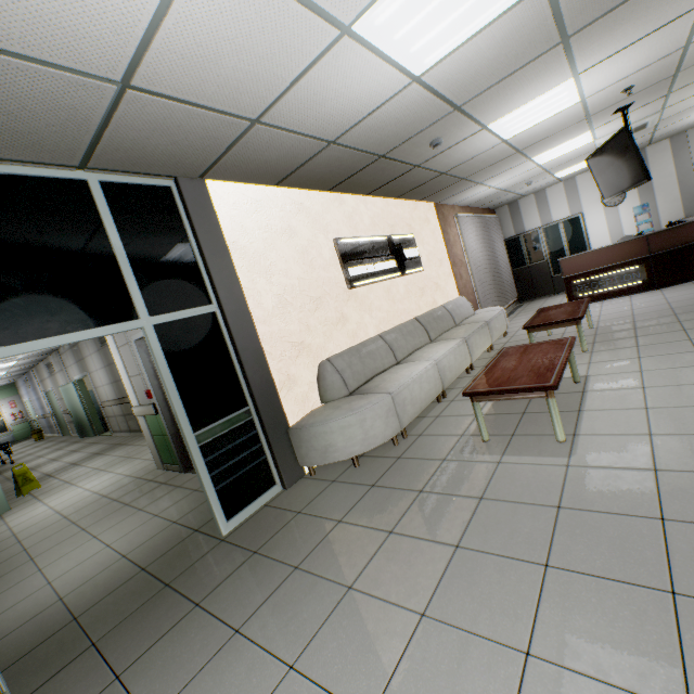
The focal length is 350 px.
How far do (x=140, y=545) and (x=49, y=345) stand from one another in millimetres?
2222

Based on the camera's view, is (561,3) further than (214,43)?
Yes

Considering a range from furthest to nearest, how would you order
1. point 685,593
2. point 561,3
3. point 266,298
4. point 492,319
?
point 492,319 > point 266,298 > point 561,3 > point 685,593

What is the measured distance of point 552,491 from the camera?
2.38 meters

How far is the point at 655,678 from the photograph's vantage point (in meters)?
1.27

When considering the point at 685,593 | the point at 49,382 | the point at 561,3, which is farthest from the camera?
the point at 49,382

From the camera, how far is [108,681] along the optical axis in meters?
1.99

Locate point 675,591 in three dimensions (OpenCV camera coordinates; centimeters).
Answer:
(145, 108, 153)

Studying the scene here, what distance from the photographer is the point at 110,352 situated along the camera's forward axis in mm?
9195

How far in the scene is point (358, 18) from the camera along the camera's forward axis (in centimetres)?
216

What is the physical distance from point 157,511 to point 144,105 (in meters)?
4.11

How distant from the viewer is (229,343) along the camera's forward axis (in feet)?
11.5

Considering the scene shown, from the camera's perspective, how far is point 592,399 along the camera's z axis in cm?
350

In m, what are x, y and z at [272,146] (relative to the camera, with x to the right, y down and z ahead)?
(-0.71, -1.91, 3.31)

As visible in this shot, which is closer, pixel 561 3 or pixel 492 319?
pixel 561 3

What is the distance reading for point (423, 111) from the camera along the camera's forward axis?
3.54 metres

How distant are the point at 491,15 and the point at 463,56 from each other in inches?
15.0

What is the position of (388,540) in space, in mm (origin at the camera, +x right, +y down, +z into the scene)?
(291, 1348, 2416)

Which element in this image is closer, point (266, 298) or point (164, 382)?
point (164, 382)

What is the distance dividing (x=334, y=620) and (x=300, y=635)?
0.19 m

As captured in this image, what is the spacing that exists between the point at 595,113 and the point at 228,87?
5.75 m

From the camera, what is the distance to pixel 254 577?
247 cm

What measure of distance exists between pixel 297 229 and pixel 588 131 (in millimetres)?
5690
